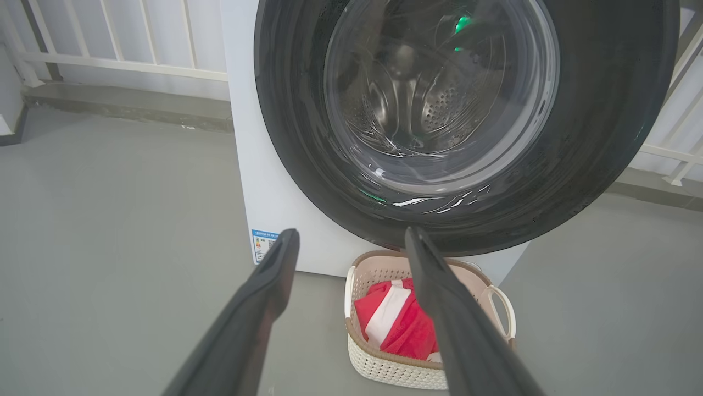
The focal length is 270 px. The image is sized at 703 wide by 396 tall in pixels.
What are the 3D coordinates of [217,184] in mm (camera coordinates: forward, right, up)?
(932, -462, 24)

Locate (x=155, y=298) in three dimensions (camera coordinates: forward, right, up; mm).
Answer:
(580, -428, -235)

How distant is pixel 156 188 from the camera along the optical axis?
0.89 metres

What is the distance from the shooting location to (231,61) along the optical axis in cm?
41.0

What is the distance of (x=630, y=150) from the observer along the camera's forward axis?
0.992ft

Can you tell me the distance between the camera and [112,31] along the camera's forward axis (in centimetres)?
111.5

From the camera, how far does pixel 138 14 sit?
1090 millimetres

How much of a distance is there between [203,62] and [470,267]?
4.363 ft

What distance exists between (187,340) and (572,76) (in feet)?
2.52

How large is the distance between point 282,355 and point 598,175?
58.6 cm

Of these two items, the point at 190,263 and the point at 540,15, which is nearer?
the point at 540,15

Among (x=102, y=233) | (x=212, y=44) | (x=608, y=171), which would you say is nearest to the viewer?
(x=608, y=171)

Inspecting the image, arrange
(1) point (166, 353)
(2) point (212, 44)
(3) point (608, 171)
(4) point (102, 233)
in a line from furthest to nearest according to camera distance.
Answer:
(2) point (212, 44) > (4) point (102, 233) > (1) point (166, 353) > (3) point (608, 171)

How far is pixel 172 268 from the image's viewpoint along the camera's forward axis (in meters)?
0.65

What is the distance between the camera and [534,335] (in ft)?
1.90

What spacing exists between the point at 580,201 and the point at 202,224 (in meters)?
0.85

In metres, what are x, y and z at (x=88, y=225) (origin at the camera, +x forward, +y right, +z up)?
(0.730, -0.736, -0.095)

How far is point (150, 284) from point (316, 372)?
429 millimetres

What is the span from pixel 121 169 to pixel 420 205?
42.78 inches

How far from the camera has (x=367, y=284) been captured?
22.15 inches

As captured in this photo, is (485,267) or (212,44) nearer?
(485,267)

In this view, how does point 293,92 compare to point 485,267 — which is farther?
point 485,267

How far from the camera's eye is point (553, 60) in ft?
1.12
